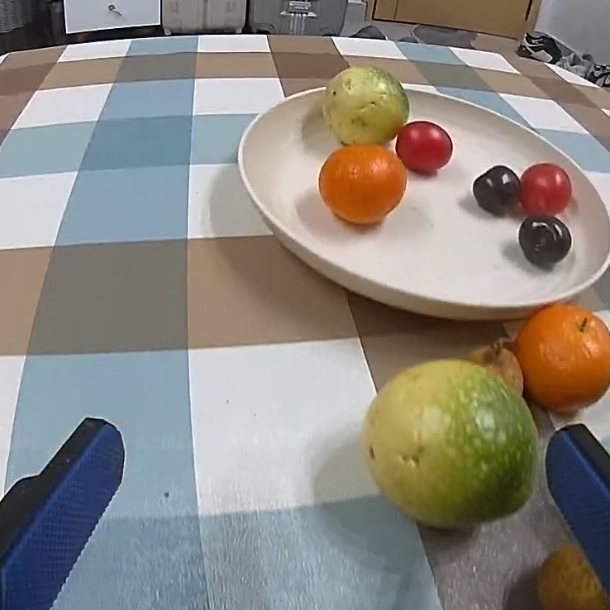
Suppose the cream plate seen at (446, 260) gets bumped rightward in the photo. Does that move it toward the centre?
No

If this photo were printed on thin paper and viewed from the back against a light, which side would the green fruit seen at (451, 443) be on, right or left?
Left

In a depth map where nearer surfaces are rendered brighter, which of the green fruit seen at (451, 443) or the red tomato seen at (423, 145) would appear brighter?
The green fruit

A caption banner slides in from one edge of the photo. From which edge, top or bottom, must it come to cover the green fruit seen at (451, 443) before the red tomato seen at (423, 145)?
Bottom

